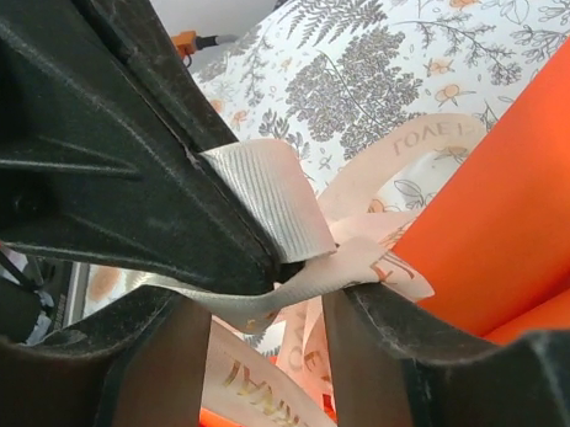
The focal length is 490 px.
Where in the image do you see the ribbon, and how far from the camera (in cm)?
(259, 186), 9.2 cm

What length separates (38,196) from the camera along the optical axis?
0.12m

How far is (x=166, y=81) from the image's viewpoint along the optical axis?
3.75 inches

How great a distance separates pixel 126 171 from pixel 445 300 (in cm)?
11.0

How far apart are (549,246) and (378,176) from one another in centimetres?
15.0

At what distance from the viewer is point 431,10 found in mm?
360

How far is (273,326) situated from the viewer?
0.28 meters

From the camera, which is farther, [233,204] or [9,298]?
[9,298]

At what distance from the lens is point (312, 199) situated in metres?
0.10

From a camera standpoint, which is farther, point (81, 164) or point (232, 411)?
point (232, 411)

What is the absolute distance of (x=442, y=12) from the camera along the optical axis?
35.2 centimetres

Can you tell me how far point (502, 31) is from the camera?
1.005 ft

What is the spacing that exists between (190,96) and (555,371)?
0.265 feet

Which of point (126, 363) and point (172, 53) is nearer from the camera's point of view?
point (126, 363)

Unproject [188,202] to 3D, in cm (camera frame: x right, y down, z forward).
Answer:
(-1.8, -0.2, 9.0)

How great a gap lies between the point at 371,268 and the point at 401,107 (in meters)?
0.23

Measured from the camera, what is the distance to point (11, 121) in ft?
0.37

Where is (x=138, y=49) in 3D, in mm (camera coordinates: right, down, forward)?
(-30, -33, 96)
